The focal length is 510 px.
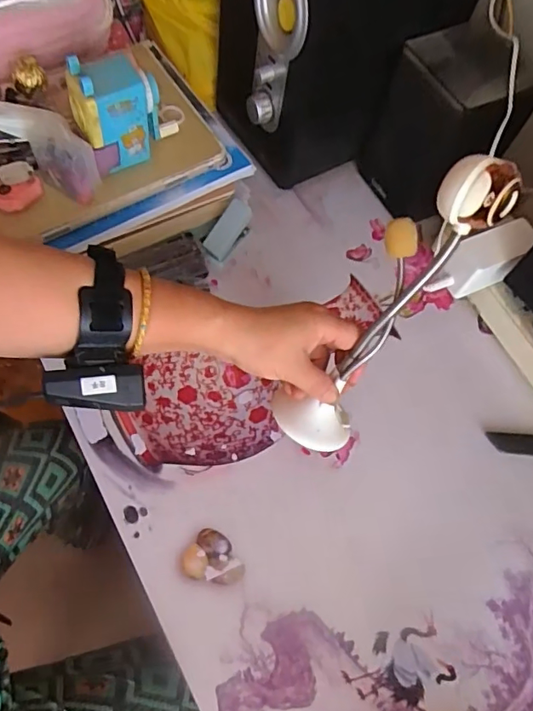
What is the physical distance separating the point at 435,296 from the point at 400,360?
9.2 cm

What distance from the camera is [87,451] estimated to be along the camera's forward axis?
1.418 ft

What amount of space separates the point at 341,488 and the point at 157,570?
0.566 ft

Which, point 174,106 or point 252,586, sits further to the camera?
point 174,106

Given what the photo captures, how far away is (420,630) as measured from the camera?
1.318 ft

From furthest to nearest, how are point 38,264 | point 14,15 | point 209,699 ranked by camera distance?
point 14,15 > point 209,699 > point 38,264

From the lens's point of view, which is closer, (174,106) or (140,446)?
(140,446)

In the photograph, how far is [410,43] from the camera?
50.2cm

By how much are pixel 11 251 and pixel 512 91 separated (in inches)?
17.00

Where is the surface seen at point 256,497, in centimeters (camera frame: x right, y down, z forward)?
(-1.0, 12.5, 43.6)

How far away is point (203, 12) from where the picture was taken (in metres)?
0.564

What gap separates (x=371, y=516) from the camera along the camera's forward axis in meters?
0.446

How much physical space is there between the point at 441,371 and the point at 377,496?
142mm

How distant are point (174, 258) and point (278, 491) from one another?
244 mm

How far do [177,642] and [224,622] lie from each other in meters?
0.039

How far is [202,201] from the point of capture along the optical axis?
0.500m

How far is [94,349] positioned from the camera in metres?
0.344

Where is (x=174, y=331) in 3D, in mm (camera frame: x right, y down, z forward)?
(-68, -16, 364)

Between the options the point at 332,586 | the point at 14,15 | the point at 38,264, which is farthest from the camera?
the point at 14,15

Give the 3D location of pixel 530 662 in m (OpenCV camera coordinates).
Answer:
(0.202, 0.240, 0.403)

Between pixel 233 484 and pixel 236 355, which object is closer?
pixel 236 355

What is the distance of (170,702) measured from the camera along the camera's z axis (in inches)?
20.06

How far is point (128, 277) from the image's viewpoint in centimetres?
35.0
